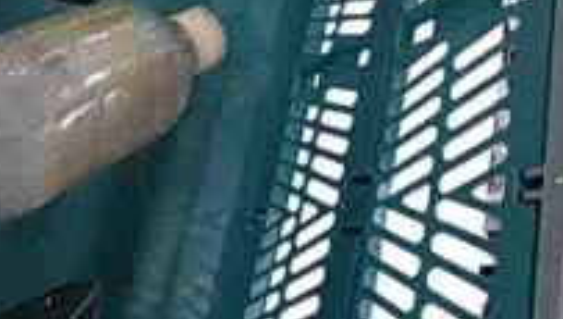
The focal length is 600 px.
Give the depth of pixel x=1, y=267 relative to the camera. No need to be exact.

Depth: 12 inches.

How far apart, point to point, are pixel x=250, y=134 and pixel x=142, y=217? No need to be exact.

~3 inches

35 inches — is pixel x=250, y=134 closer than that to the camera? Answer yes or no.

yes

